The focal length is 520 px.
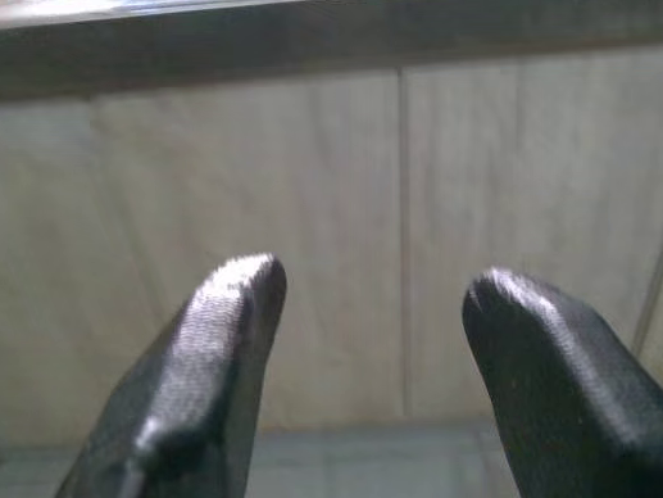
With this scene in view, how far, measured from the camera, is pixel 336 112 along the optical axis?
639mm

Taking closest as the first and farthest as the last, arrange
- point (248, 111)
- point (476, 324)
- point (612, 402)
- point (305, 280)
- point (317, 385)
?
point (612, 402) < point (476, 324) < point (248, 111) < point (305, 280) < point (317, 385)

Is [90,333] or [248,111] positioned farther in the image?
[90,333]

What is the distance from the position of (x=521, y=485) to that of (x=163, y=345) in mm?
57

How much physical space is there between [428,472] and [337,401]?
205 millimetres

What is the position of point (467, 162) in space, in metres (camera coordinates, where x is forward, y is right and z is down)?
(0.671, 0.175, -0.111)

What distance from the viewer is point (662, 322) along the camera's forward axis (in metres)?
0.83

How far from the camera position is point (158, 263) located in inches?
31.60

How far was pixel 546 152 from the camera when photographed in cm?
65.7

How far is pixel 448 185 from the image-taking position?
69.2 centimetres

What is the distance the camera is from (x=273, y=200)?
0.72 metres

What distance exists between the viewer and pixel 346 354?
2.940ft

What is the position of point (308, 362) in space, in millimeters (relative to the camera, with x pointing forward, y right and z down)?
(912, -39, 195)

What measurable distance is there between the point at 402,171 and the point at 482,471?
23.27 inches

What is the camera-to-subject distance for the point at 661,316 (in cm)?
81.7

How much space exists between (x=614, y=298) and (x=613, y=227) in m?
0.14

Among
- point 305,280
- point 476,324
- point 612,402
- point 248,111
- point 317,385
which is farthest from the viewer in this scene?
point 317,385

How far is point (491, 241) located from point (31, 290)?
2.363 ft

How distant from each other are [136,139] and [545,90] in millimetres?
512

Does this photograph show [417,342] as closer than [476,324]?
No

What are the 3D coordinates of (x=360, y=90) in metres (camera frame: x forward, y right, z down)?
(0.621, 0.036, -0.188)

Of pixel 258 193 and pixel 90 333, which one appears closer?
pixel 258 193

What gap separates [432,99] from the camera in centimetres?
62.4
